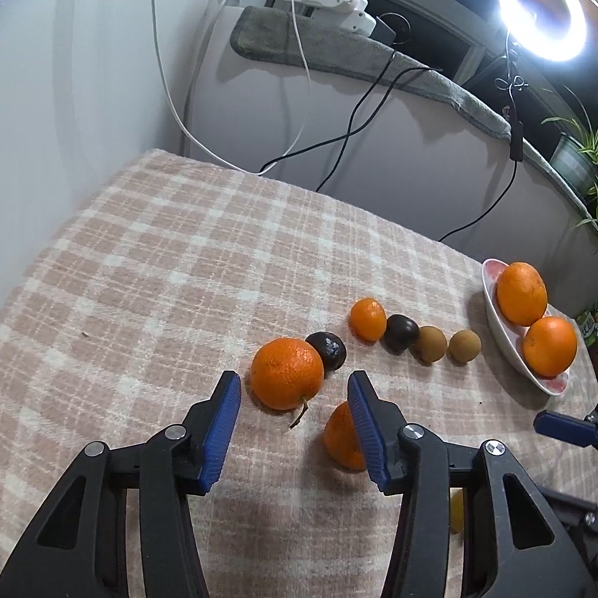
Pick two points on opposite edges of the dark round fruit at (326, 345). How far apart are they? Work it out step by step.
Real size ≈ 2.4 cm
Endpoints: (318, 332), (340, 367)
Size in pixels = √((340 - 318)² + (367 - 332)²) = 41 px
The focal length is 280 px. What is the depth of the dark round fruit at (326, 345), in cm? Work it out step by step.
Depth = focal length × real size / size in pixels = 280 × 2.4 / 41 = 16.4 cm
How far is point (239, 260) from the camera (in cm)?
19.6
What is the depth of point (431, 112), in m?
0.31
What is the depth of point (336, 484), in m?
0.12
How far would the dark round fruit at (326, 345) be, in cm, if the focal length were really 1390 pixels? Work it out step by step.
Depth = focal length × real size / size in pixels = 1390 × 2.4 / 41 = 81.4 cm
